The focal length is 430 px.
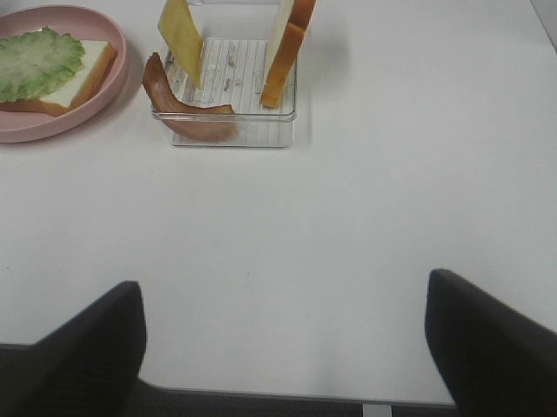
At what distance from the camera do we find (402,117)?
1.478ft

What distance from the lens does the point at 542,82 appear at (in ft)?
1.563

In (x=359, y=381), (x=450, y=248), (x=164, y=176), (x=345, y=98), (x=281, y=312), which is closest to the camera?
(x=359, y=381)

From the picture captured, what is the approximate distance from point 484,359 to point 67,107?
0.444 m

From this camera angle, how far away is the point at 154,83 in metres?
0.391

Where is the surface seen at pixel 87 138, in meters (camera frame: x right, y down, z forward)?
(-0.193, -0.054, 0.442)

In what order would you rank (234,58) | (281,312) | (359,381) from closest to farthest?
(359,381) → (281,312) → (234,58)

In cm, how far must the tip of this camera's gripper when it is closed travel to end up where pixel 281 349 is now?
21.7

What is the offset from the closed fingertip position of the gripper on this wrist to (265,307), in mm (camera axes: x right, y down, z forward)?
(-11, 58, 218)

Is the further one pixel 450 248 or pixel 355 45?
pixel 355 45

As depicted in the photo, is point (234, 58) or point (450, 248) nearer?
point (450, 248)

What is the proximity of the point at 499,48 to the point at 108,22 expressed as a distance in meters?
0.451

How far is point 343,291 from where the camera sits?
13.55 inches

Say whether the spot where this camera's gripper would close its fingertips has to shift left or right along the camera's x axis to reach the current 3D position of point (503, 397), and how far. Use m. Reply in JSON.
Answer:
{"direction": "right", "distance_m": 0.043}

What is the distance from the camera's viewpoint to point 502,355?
8.5 centimetres

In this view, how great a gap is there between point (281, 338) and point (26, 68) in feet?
1.236

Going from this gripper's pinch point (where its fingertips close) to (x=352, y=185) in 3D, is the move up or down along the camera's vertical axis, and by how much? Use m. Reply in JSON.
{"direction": "up", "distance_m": 0.038}

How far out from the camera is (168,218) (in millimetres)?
386

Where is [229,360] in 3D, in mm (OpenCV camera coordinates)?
(-36, 122, 317)

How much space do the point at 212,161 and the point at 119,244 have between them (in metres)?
0.115

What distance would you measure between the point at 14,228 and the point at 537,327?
0.410 meters

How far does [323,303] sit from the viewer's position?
33.9cm

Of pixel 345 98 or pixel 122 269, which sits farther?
pixel 345 98

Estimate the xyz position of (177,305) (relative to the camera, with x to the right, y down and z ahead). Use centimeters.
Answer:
(-7.8, 8.8, 34.1)

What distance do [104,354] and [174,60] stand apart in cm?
39.7

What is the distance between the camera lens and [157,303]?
341 millimetres

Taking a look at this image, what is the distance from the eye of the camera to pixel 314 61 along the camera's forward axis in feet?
1.654
